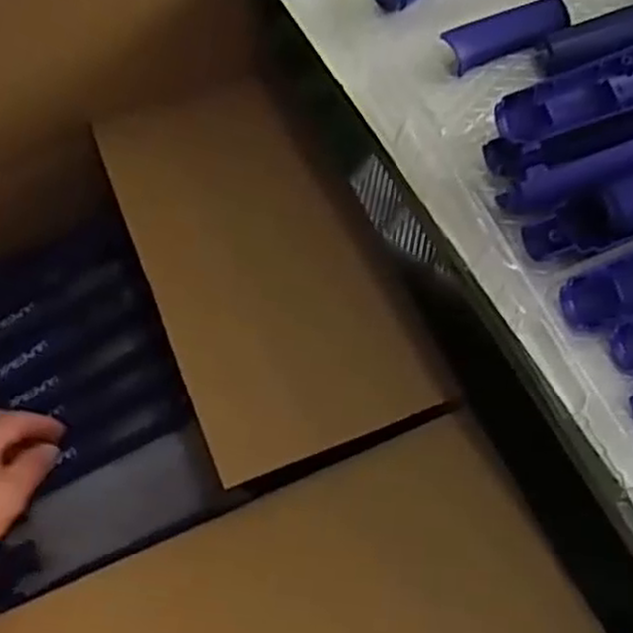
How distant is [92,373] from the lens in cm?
68.6

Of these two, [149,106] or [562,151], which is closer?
[562,151]

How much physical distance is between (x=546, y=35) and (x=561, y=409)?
0.256 m

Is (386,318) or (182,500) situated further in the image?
(182,500)

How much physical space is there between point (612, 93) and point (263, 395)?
300 mm

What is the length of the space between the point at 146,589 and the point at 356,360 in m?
0.213

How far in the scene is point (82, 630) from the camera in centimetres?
48.6

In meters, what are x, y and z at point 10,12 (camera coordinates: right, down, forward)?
(-0.218, -0.217, 0.549)

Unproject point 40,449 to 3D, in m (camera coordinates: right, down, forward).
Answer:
(-0.205, 0.099, 0.567)

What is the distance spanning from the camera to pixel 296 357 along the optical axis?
0.560 meters

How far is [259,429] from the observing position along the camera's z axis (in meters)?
0.528

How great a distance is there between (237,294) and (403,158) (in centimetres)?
18.1

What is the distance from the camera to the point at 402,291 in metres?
0.600

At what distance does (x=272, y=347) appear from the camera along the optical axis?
56.4cm

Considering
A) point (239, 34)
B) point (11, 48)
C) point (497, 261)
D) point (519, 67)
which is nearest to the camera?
point (497, 261)

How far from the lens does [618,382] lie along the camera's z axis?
40.4 cm

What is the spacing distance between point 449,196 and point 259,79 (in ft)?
0.925

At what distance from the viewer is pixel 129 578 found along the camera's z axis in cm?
50.9

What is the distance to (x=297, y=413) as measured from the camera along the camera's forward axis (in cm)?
53.6

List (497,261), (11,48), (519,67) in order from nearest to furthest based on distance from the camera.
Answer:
(497,261) < (519,67) < (11,48)

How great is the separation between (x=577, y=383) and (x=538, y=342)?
0.032 m

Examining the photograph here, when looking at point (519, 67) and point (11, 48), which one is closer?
point (519, 67)

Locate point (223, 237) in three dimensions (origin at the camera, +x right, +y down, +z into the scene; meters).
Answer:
(-0.076, -0.064, 0.620)
